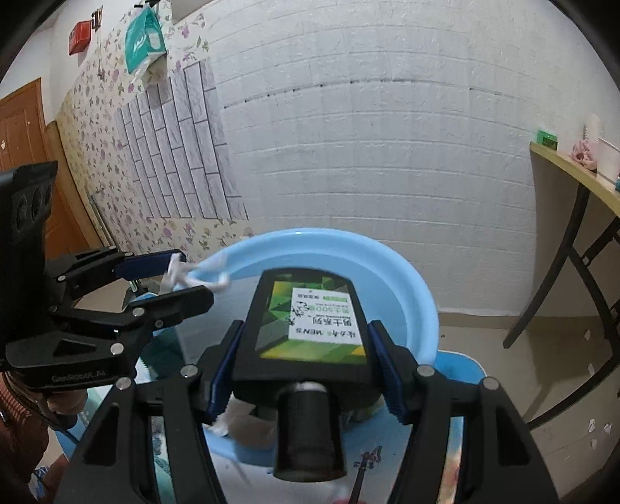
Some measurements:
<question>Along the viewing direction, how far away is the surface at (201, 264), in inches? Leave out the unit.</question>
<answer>10.2</answer>
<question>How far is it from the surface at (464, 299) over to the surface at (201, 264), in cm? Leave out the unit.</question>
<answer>85.8</answer>
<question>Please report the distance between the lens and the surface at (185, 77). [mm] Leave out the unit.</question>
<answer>520</answer>
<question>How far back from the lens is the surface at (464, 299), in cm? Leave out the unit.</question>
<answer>73.1</answer>
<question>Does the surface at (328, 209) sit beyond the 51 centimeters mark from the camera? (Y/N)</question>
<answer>Y</answer>
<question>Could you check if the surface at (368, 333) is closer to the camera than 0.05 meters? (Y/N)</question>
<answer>N</answer>
